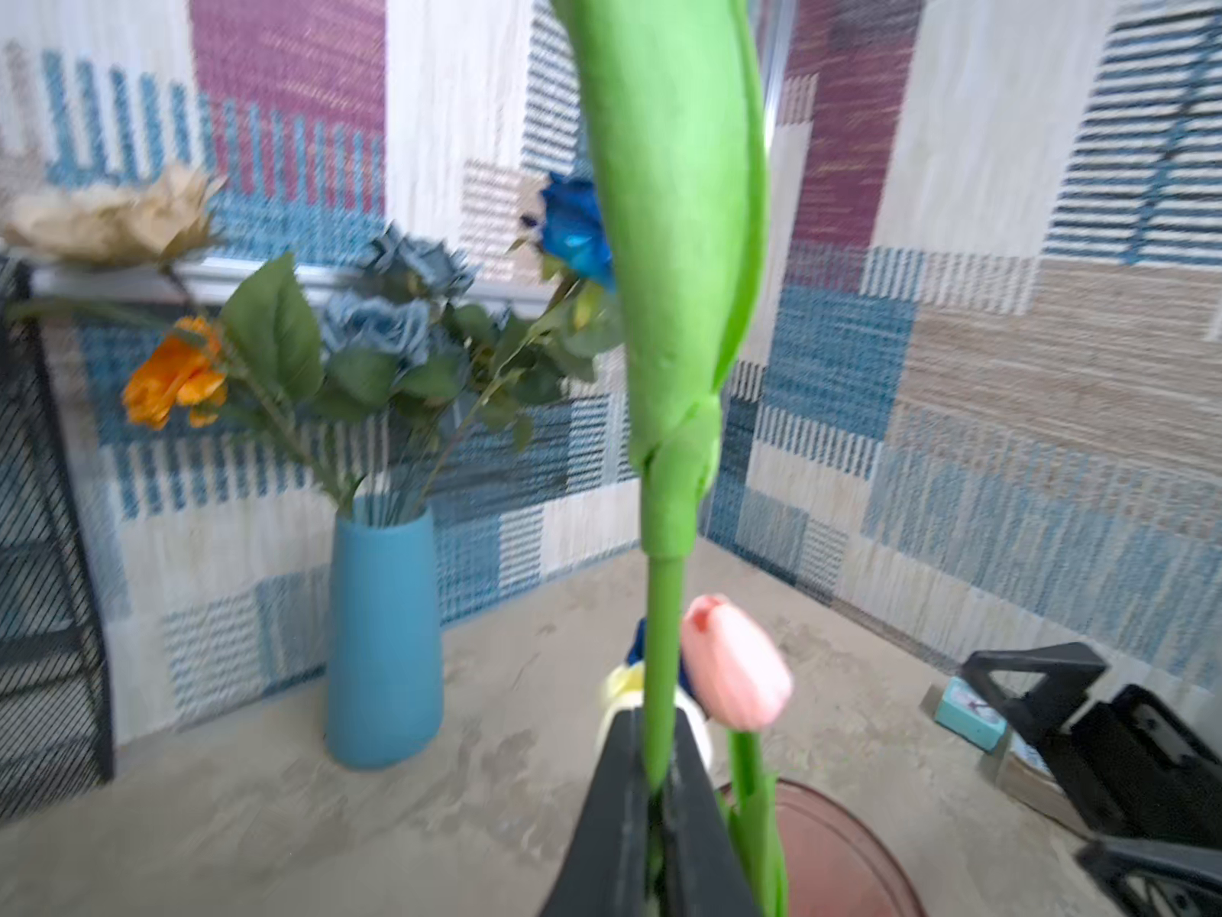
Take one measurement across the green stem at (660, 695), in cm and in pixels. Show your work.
Real size ~ 3.4 cm
Endpoints: (656, 793), (666, 558)
Size in pixels = sqrt((666 - 656)**2 + (793 - 558)**2) = 235 px
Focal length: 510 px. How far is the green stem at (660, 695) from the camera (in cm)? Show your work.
Distance = focal length * real size / size in pixels = 510 * 3.4 / 235 = 7.4 cm
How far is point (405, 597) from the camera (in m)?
0.42
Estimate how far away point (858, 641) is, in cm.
72.0
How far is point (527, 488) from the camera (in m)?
0.72
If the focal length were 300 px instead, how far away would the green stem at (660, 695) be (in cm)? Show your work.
Distance = focal length * real size / size in pixels = 300 * 3.4 / 235 = 4.3 cm
